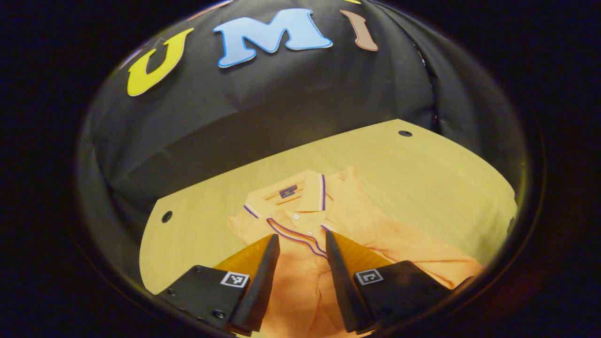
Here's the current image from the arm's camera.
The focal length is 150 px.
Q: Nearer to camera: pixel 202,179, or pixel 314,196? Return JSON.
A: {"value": "pixel 314,196"}
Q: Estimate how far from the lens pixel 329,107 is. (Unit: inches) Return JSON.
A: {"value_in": 19.7}
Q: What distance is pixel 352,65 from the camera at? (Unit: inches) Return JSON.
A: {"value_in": 16.7}
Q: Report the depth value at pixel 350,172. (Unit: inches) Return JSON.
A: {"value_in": 11.6}
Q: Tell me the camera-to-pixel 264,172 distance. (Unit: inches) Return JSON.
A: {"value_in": 17.1}
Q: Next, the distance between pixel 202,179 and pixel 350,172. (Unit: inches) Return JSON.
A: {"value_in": 20.0}
